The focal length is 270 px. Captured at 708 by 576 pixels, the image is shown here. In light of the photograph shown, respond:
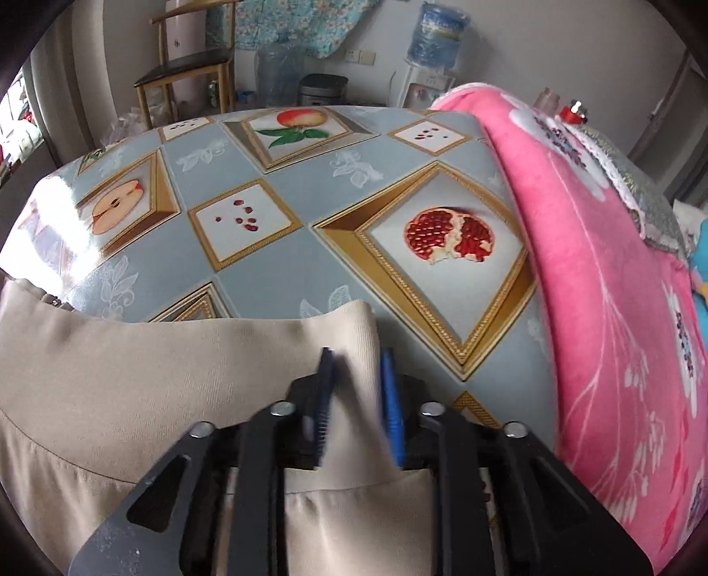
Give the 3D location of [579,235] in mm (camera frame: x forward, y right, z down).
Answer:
(184, 197, -50)

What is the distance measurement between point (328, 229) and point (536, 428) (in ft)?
0.582

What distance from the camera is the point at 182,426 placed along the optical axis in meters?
0.076

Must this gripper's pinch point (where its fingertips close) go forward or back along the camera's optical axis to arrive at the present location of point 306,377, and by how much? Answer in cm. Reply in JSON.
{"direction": "back", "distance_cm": 3.8}

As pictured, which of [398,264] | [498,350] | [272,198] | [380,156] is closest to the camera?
[498,350]

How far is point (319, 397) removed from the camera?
83 millimetres

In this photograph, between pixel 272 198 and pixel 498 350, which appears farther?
pixel 272 198

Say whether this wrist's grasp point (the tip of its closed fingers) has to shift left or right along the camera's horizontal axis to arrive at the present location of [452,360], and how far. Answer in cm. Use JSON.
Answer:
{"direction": "right", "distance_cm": 4.5}

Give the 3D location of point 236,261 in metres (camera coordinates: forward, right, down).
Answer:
(0.157, -0.078, -0.018)

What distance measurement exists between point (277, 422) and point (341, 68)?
1698mm

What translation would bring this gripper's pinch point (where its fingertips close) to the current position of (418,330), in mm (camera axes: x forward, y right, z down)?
(8, 28, -16)

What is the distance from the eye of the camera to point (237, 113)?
9.94 inches

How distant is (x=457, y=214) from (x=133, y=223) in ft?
0.835

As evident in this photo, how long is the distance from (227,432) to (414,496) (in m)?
0.069

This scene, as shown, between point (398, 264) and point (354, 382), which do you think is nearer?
point (354, 382)

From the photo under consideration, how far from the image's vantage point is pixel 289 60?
3.228ft

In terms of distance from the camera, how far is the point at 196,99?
104.3 cm

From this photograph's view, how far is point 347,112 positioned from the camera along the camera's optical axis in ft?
0.909

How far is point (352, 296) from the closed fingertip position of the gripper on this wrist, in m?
0.040

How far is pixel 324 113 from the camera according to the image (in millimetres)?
269

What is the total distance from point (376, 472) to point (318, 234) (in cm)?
14.2

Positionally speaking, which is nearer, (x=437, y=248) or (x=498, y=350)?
(x=498, y=350)

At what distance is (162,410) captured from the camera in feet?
0.248

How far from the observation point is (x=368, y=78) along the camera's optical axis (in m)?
1.223

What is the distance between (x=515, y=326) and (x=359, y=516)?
0.415 feet

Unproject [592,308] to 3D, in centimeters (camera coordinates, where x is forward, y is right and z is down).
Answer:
(15.3, 17.9, 1.4)

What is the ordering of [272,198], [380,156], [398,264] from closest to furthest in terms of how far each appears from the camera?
[398,264] < [272,198] < [380,156]
